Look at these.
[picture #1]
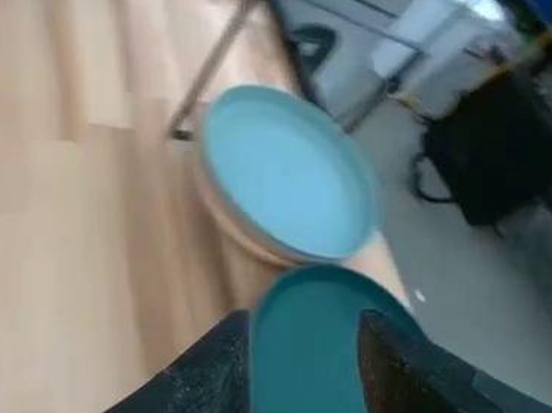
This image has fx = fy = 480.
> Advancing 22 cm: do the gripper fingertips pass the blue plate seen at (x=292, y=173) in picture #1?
no
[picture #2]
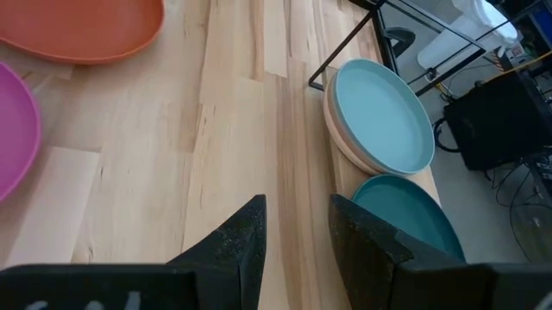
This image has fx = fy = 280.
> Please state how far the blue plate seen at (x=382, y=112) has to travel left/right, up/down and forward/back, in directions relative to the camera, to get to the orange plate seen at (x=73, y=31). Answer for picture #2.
left by 41.0 cm / up by 7.6 cm / back by 12.8 cm
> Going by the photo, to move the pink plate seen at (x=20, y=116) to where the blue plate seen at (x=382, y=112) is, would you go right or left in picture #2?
right
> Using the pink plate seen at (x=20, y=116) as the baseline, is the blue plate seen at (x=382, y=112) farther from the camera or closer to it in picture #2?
farther
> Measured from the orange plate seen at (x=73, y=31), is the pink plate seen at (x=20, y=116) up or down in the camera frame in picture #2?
down
